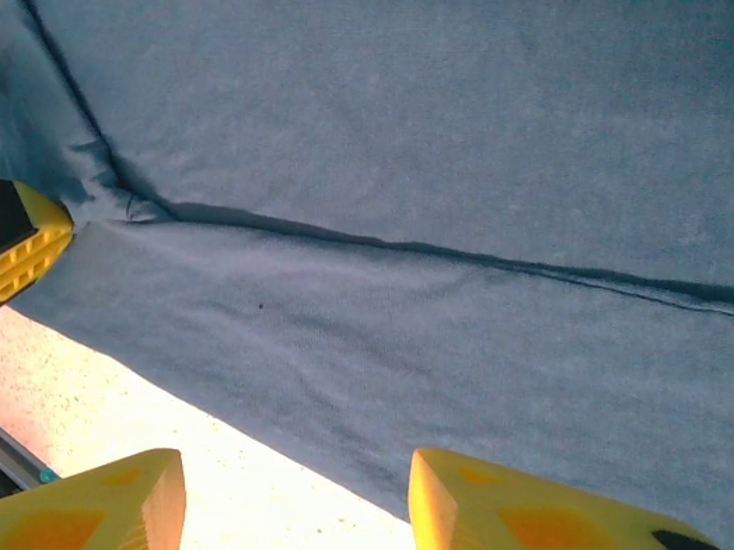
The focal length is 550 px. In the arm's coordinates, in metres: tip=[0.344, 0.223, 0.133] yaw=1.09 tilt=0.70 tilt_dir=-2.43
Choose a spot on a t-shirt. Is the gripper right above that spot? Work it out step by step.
T-shirt: at (398, 142)
Going straight down, the gripper lands at: (514, 310)
Offset right in the image ≈ -0.045 m
Offset up in the image ≈ 0.056 m
Image right, in the arm's axes = (cos(yaw), sin(yaw)) = (cos(1.09), sin(1.09)) = (0.462, 0.887)
Image up, in the arm's axes = (-sin(yaw), cos(yaw)) = (-0.887, 0.462)
Move = offset right * image right + offset up * image up = -0.045 * (0.462, 0.887) + 0.056 * (-0.887, 0.462) = (-0.070, -0.014) m
Target = tip + move = (0.344, 0.223) + (-0.070, -0.014) = (0.274, 0.209) m
Distance to move = sqrt((-0.070)^2 + (-0.014)^2) = 0.071 m
Lined up (within 0.02 m)? 0.071 >= 0.02, so no
